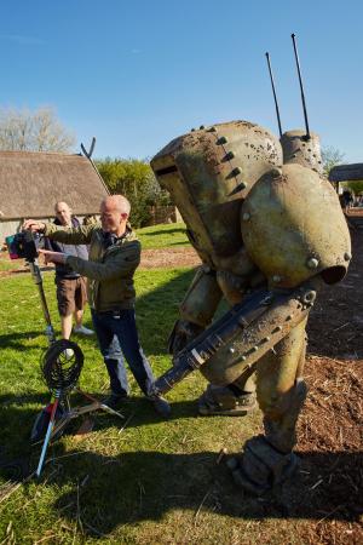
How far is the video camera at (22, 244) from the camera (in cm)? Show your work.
Edges: (5, 243), (39, 243)
Physical size ≈ 27.3 cm
Apparent size = 39 - 5 = 34 px
Focal length ≈ 420 px
Depth = focal length * physical size / apparent size = 420 * 27.3 / 34 = 337.2 cm
